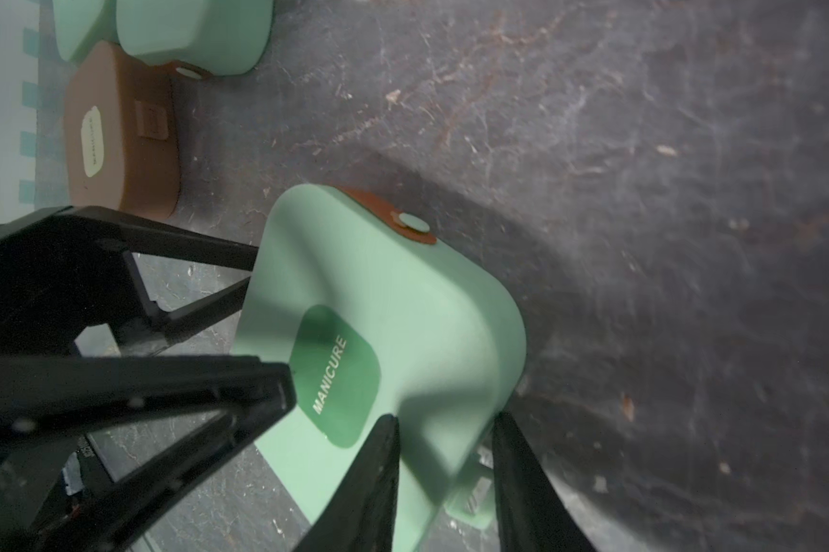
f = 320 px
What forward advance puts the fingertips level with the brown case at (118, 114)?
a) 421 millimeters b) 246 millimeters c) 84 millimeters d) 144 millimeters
d

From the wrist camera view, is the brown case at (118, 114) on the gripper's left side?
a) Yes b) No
a

